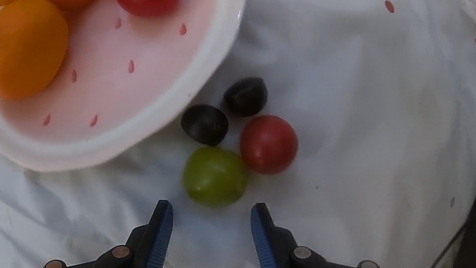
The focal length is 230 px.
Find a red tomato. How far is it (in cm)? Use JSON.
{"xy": [269, 141], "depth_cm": 10.8}
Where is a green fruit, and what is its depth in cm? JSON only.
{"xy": [215, 175], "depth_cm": 10.7}
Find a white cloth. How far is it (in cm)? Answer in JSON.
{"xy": [388, 100], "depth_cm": 12.2}
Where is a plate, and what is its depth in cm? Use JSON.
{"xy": [129, 73], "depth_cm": 12.2}
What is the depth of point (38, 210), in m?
0.109
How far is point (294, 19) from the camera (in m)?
0.118
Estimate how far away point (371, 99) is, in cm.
12.2
